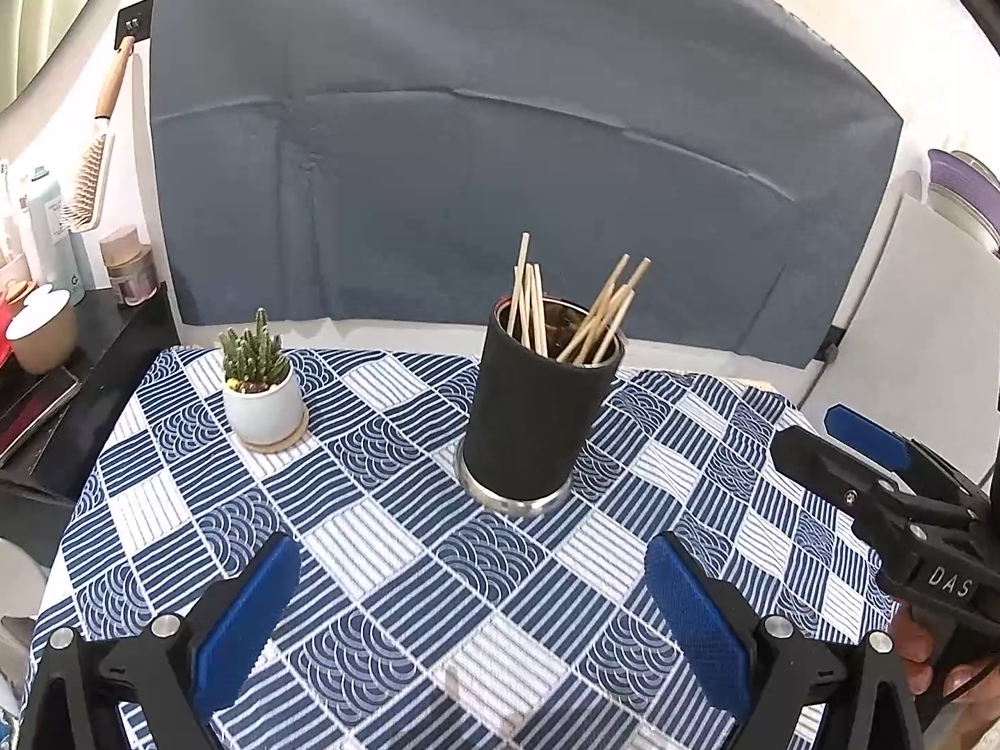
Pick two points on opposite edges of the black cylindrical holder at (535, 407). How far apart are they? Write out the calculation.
Actual span ≈ 19.2 cm
Opposite edges: (492, 507), (569, 303)
Apparent span = √((569 − 492)² + (507 − 303)²) = 218 px
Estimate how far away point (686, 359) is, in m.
0.663
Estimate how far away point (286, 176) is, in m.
0.412
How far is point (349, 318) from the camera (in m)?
0.559
